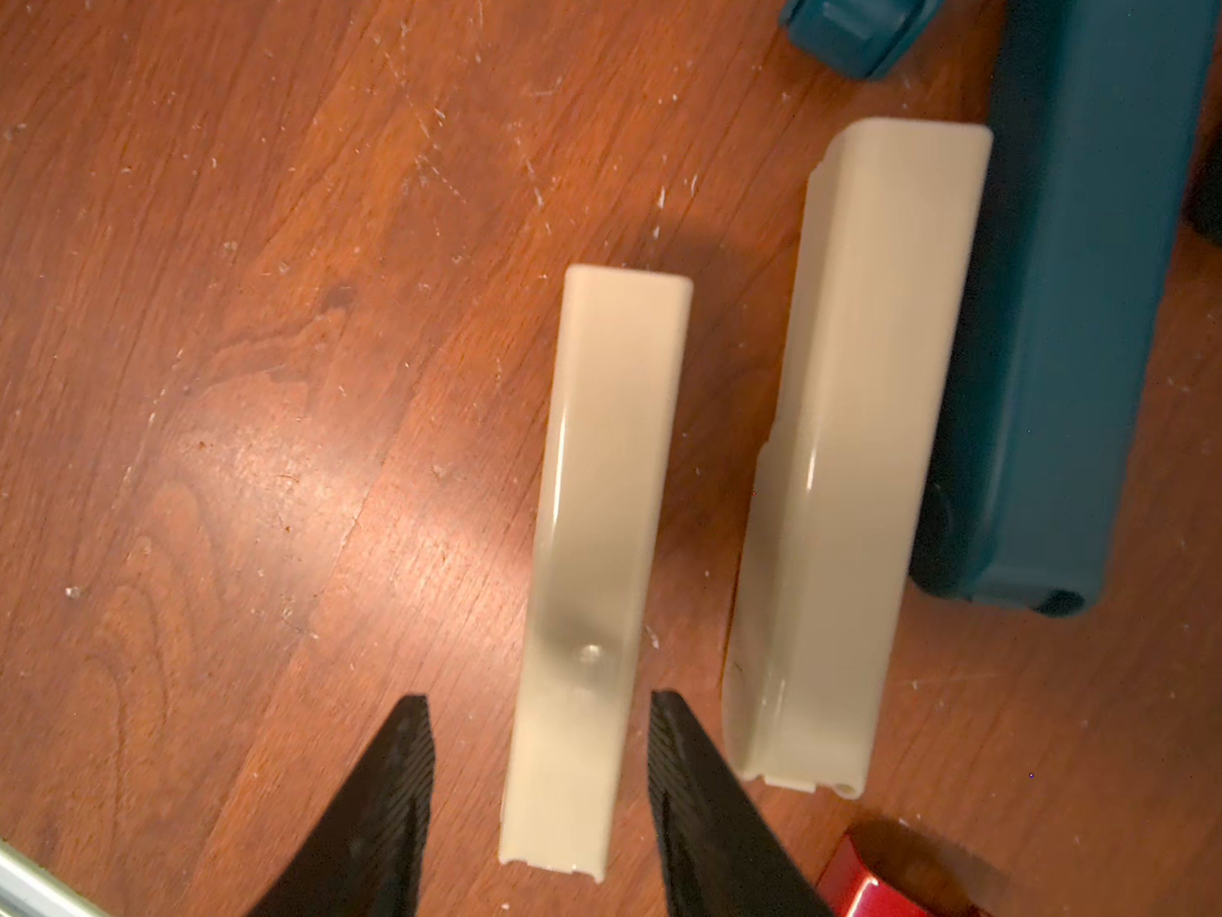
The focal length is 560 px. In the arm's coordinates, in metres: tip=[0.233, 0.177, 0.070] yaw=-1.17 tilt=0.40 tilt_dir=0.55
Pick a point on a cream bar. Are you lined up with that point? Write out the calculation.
Cream bar: at (601, 485)
Going straight down, the gripper lands at: (566, 656)
Error right in the image: about 0.007 m
Error up in the image: about 0.036 m
Image right, in the arm's axes = (cos(yaw), sin(yaw)) = (cos(-1.17), sin(-1.17)) = (0.390, -0.921)
Image up, in the arm's axes = (-sin(yaw), cos(yaw)) = (0.921, 0.390)
Move = error right * image right + error up * image up = 0.007 * (0.390, -0.921) + 0.036 * (0.921, 0.390) = (0.036, 0.008) m
Target = tip + move = (0.233, 0.177) + (0.036, 0.008) = (0.269, 0.185) m
Distance to move = sqrt(0.036^2 + 0.008^2) = 0.037 m
Lined up (within 0.02 m)? 0.037 >= 0.02, so no
